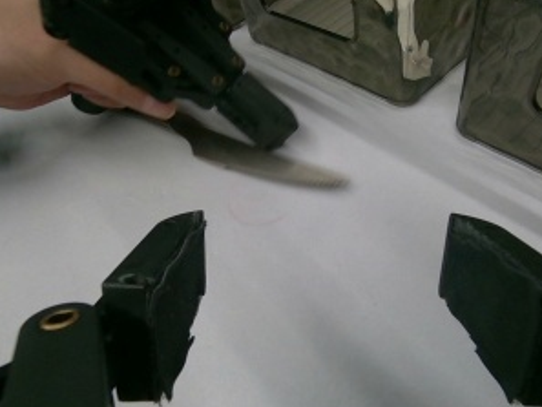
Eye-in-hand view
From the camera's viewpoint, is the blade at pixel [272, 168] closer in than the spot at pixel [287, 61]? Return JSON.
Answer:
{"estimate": true}
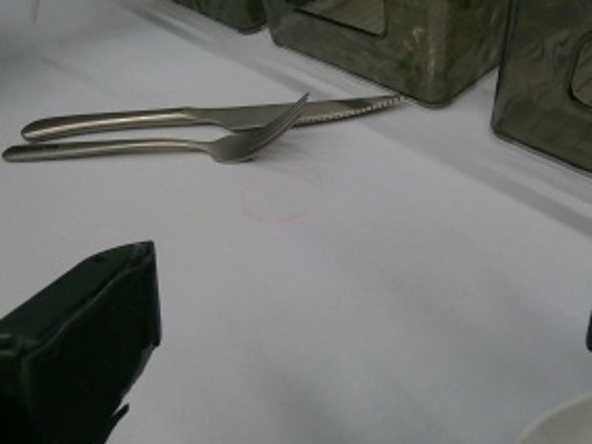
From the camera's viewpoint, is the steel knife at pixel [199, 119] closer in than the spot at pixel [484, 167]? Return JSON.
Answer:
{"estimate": false}
